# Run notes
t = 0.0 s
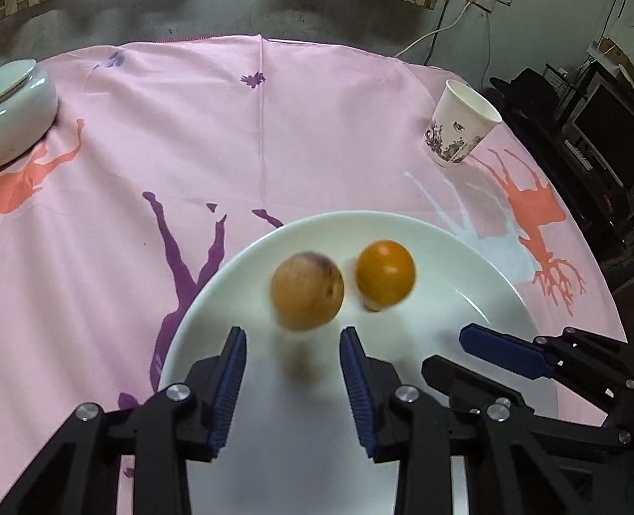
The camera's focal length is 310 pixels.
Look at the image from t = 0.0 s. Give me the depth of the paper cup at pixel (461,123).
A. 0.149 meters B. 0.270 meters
B
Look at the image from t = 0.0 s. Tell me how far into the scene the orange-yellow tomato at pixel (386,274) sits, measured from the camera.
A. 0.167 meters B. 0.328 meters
A
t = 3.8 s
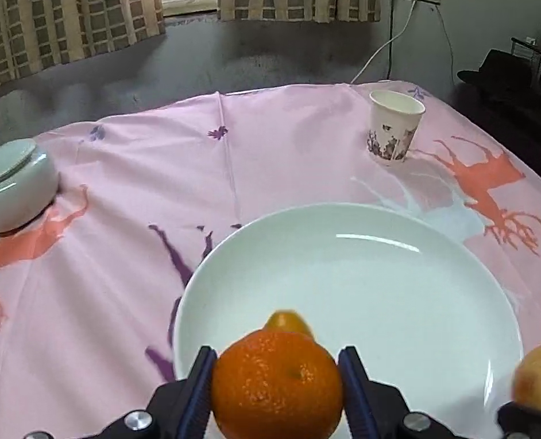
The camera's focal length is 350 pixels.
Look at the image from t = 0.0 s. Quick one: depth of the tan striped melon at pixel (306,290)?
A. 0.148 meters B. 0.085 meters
A
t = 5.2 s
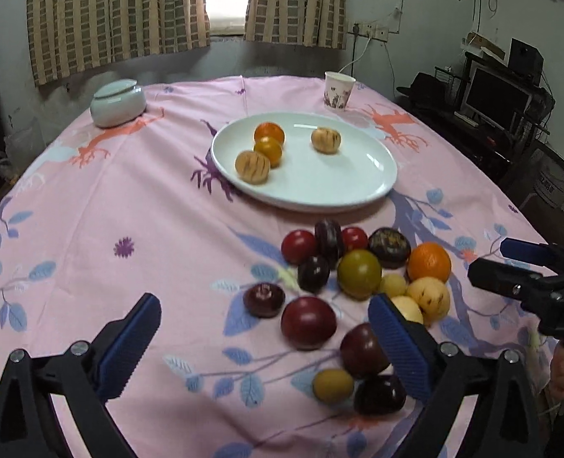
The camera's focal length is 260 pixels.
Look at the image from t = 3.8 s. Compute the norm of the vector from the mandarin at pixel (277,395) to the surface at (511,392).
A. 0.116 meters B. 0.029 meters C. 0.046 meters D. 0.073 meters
A
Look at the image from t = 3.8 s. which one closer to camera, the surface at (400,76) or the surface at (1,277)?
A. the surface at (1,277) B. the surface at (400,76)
A
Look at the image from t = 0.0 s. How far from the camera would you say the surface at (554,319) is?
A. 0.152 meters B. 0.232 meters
B
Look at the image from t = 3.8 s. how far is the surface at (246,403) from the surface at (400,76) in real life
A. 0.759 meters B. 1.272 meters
B
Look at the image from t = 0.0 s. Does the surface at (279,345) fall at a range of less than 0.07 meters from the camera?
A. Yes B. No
B
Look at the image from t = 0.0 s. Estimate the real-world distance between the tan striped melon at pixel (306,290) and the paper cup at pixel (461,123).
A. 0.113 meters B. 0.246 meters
B
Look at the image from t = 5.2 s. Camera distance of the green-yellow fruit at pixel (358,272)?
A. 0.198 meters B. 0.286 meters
A
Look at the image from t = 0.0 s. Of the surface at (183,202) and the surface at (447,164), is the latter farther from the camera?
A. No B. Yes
B
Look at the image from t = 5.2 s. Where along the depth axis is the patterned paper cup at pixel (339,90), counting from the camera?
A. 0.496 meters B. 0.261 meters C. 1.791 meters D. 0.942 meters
A
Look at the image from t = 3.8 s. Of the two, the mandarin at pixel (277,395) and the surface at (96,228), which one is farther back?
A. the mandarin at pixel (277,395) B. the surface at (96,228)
B
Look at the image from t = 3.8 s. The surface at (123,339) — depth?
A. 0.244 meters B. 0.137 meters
A
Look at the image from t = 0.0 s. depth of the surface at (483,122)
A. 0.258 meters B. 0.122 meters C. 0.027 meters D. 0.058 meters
A
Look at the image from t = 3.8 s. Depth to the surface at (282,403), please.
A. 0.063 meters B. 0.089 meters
B
